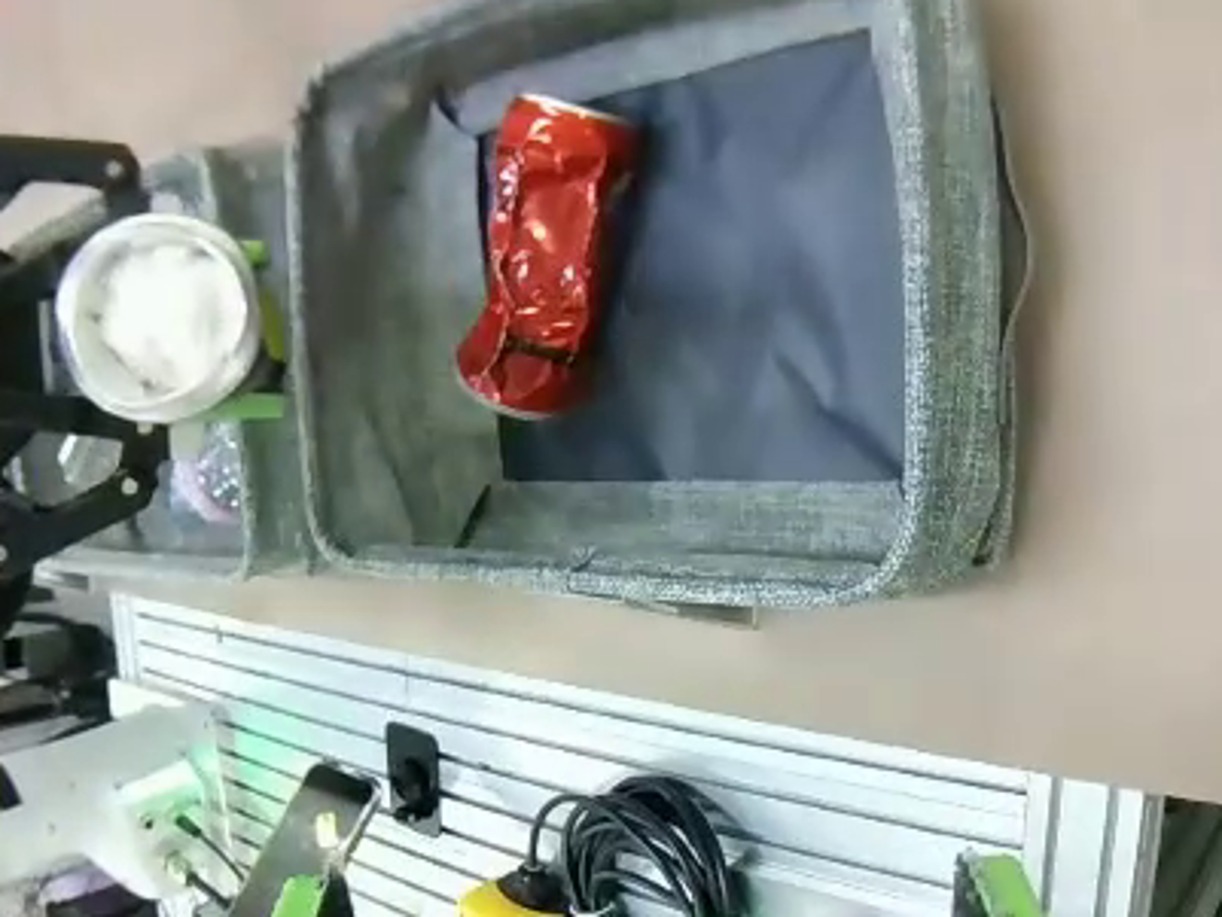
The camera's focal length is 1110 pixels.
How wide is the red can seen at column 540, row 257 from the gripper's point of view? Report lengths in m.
Somewhere near 0.05 m.
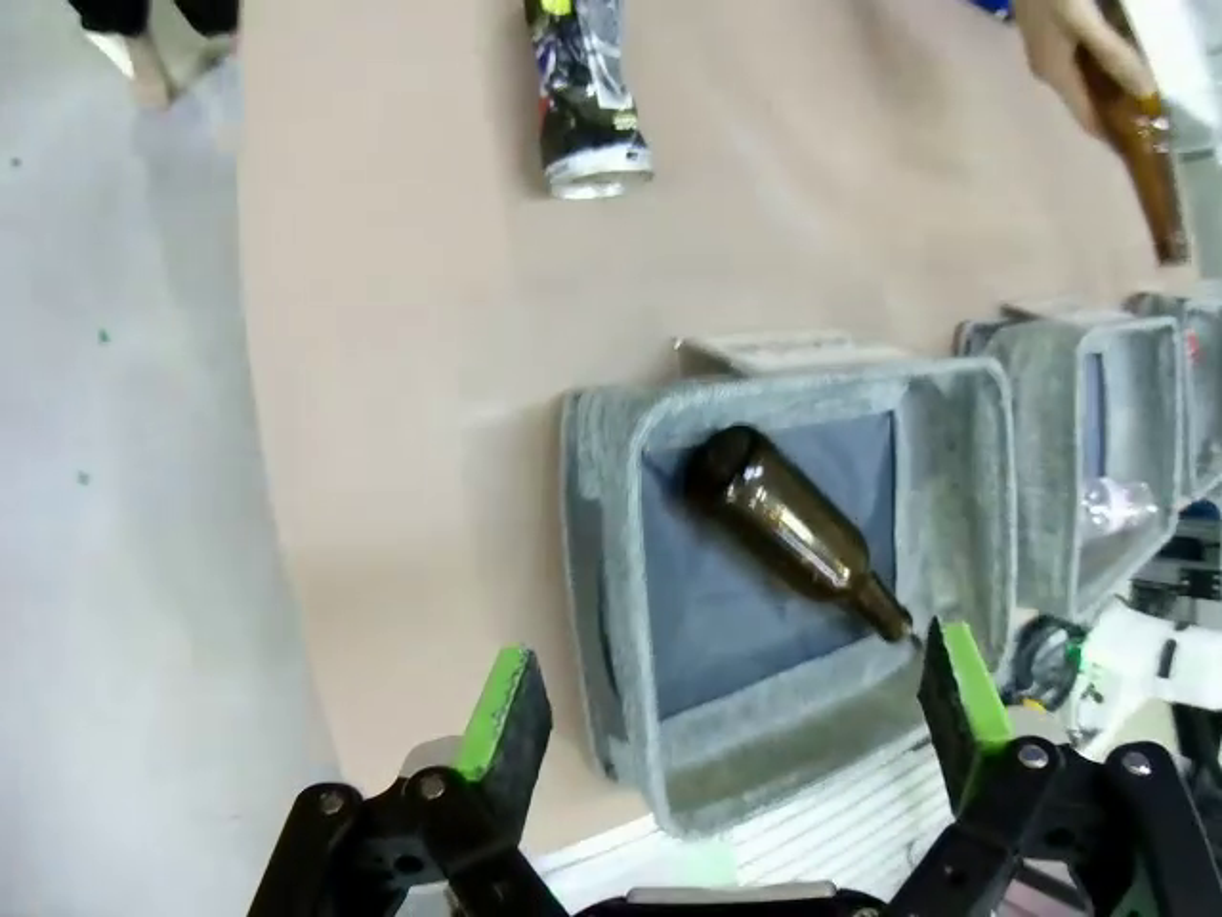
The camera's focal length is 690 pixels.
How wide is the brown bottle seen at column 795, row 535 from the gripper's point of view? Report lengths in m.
Somewhere near 0.05 m.
